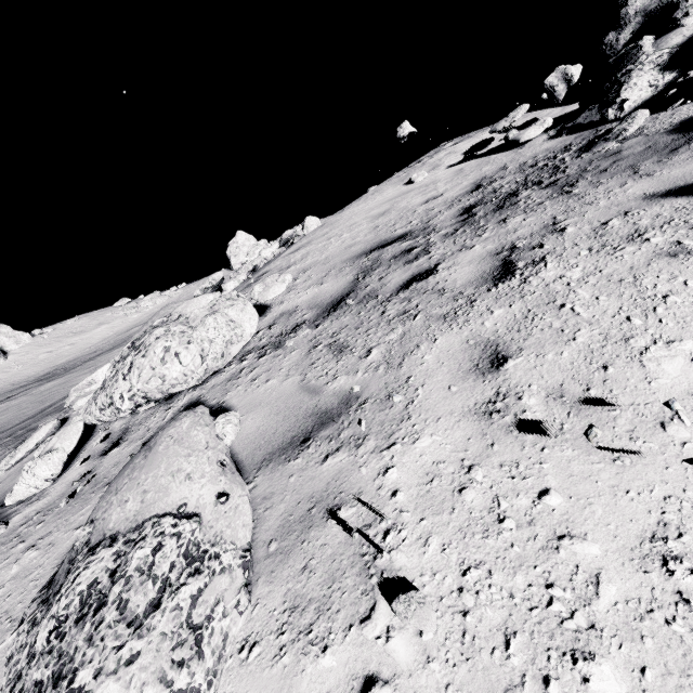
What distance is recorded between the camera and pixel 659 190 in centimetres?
332

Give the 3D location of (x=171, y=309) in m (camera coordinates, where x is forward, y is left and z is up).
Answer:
(4.62, 2.33, 0.50)

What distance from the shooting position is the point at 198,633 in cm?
134

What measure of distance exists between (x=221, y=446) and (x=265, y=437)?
18.9 inches

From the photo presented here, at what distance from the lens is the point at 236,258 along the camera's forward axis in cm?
3275

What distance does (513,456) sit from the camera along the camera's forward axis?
1646mm

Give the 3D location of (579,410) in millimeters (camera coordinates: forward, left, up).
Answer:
(1728, -1163, -321)

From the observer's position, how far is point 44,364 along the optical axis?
2672cm

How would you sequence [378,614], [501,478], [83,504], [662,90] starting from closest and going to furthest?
[378,614] → [501,478] → [83,504] → [662,90]

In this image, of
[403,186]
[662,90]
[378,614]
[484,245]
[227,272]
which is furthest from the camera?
[227,272]

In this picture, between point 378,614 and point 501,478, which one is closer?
point 378,614

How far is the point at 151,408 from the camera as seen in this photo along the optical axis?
430 centimetres

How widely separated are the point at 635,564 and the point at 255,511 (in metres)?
1.74

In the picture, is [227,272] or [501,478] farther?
[227,272]

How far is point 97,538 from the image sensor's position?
1.87 metres

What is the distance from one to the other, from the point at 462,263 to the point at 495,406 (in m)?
2.35

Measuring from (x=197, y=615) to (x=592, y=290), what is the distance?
115 inches

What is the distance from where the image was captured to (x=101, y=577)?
1.61 meters

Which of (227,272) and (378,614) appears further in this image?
(227,272)

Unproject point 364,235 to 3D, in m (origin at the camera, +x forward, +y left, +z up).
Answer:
(6.88, -0.35, 2.20)

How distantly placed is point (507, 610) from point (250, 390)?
2.87 m

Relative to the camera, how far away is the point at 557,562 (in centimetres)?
123

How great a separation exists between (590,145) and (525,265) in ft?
13.2
